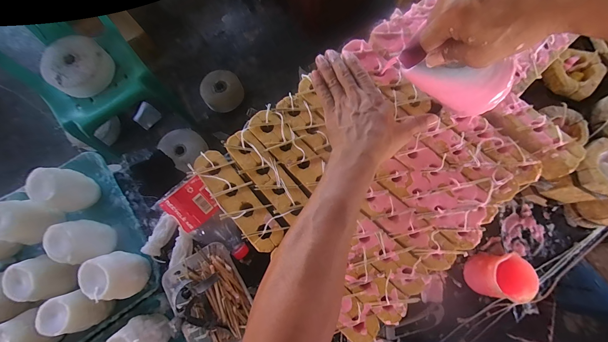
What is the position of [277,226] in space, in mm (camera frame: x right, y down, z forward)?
(-36, 76, 391)

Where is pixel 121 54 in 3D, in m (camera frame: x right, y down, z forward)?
(-0.692, -0.443, 1.092)

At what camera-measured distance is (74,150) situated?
1.34 m

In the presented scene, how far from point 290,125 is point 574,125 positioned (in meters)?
0.49

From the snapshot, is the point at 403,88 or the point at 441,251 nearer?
the point at 441,251

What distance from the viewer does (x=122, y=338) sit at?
0.48m

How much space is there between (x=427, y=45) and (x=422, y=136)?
144 millimetres

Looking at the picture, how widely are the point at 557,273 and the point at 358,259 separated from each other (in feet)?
1.60

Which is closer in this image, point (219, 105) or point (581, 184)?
point (581, 184)

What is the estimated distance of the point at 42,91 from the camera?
0.99 metres

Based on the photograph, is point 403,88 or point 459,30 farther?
point 403,88

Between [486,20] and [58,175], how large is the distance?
680mm

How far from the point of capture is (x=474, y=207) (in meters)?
0.40

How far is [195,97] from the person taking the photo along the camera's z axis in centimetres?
152.2

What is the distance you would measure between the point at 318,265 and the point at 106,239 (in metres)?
0.52

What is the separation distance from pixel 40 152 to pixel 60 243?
1.21 m

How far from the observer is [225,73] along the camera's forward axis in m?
1.42

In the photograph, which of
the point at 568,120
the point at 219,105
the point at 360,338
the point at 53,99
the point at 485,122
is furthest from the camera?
the point at 219,105

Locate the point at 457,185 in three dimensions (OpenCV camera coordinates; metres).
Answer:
(0.214, 0.021, 0.402)

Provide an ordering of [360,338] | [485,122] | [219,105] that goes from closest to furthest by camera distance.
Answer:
[360,338] → [485,122] → [219,105]

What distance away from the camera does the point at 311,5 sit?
56.57 inches

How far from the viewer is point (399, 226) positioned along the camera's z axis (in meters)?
0.39

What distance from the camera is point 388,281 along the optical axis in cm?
37.4
